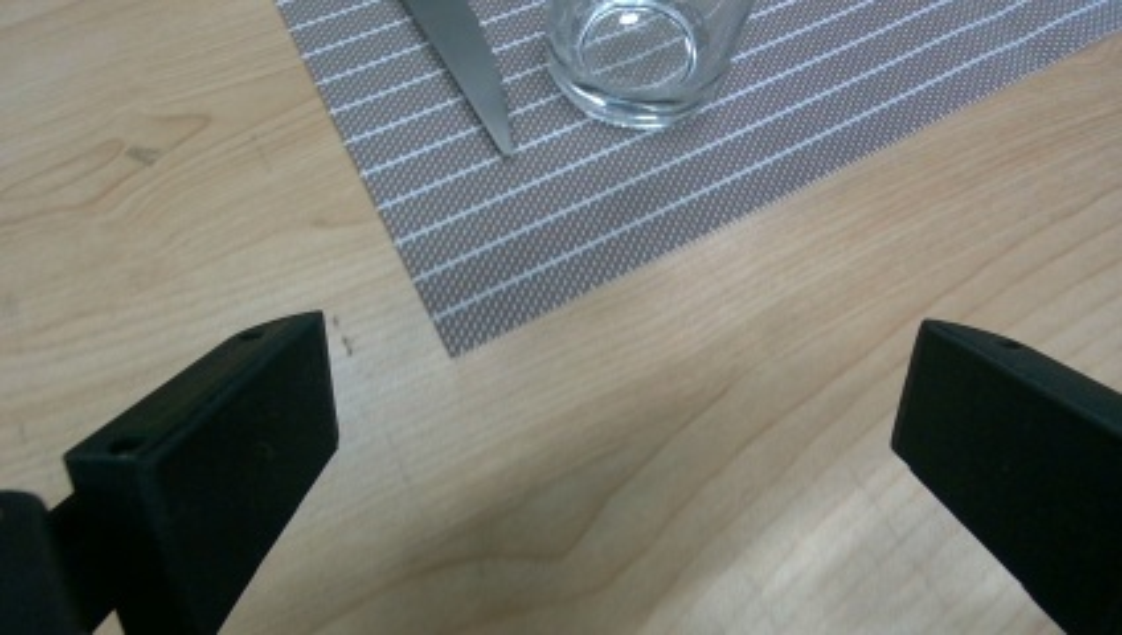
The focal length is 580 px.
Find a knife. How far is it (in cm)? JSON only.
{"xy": [467, 67], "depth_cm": 18.3}
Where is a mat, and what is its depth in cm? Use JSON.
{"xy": [689, 170], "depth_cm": 17.3}
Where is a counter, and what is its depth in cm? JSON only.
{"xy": [742, 437], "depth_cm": 14.6}
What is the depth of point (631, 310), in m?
0.16
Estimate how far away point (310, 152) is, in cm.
17.1
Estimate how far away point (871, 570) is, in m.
0.14
